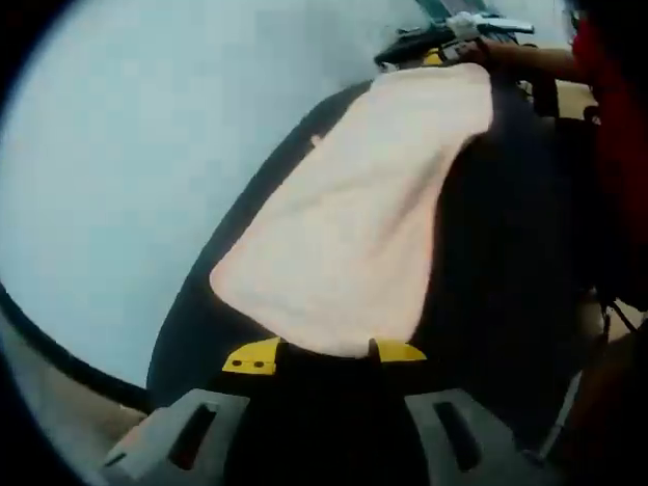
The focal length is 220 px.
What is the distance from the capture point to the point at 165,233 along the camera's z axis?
466mm

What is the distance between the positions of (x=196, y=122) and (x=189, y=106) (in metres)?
0.059

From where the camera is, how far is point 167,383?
30.2 centimetres

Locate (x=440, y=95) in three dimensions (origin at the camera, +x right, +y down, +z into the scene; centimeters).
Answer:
(21.2, -27.2, 29.2)

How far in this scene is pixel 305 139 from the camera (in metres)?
0.530

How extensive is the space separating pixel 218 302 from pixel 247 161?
45.5 centimetres

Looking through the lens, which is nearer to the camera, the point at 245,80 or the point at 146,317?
the point at 146,317

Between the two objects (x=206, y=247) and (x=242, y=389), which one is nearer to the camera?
(x=242, y=389)

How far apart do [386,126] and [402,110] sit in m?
0.055

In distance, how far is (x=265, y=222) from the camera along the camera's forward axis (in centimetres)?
36.0

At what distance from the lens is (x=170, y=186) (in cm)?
46.1

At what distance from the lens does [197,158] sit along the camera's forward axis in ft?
1.650

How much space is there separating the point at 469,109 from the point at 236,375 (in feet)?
1.268

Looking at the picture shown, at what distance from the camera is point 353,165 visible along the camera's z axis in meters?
0.298

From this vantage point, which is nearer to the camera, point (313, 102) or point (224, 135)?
point (224, 135)

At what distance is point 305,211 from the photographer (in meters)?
0.308

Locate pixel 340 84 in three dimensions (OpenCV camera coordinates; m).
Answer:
(0.074, -0.757, 0.851)
